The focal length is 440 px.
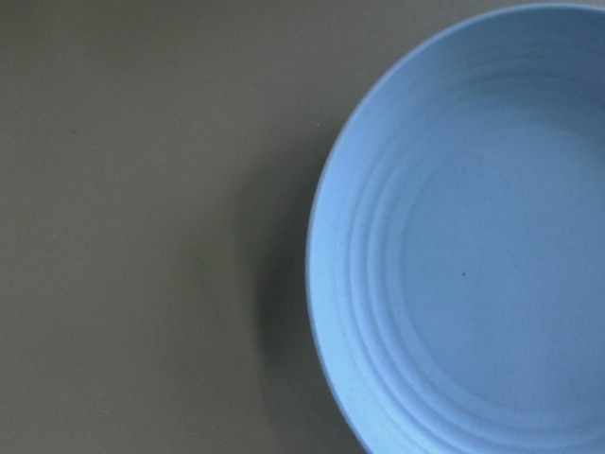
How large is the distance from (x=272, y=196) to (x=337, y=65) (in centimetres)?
7.0

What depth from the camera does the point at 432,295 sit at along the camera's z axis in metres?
0.202

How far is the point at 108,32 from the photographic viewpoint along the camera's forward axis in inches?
7.97

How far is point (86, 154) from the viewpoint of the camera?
19.7 centimetres

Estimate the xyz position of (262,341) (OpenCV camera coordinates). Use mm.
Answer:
(-18, 50, 196)

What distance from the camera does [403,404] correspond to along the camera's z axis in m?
0.191

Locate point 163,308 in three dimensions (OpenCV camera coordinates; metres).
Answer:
(-0.062, 0.035, 0.194)

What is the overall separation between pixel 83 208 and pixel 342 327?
0.125m

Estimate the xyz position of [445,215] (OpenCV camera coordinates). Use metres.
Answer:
(0.067, -0.007, 0.205)

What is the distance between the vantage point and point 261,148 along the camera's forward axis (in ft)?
0.668

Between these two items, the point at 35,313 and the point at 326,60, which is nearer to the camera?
the point at 35,313

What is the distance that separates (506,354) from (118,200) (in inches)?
7.45

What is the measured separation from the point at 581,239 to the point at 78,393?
0.239 meters

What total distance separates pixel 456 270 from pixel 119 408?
6.34 inches

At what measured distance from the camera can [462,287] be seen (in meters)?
0.203

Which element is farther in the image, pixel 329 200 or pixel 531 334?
pixel 531 334

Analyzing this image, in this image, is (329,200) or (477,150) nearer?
(329,200)

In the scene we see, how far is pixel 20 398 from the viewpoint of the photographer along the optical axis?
186 mm

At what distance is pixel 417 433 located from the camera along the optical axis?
0.188 m

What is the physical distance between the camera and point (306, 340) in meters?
0.199

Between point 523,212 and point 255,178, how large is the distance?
0.417ft
